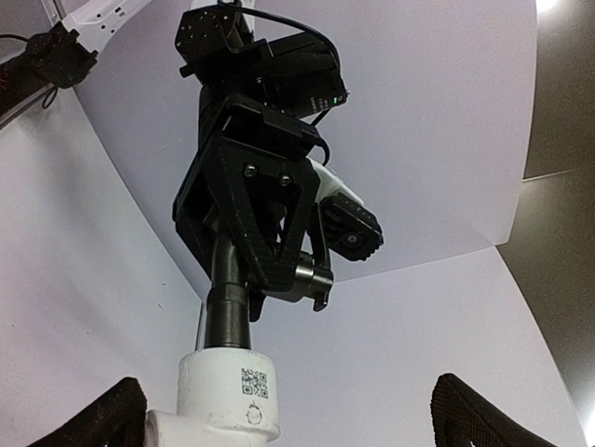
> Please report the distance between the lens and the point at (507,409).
About 58.6 cm.
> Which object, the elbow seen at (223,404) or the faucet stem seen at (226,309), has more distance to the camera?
The faucet stem.
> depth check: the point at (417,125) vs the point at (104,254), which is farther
The point at (417,125).
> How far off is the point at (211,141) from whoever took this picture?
About 16.8 cm.
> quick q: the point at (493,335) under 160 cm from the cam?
Yes.
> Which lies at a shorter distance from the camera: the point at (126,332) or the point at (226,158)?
The point at (226,158).
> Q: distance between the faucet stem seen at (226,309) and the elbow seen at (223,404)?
About 4.4 cm.
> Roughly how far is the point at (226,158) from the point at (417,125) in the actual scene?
About 60.2 cm.
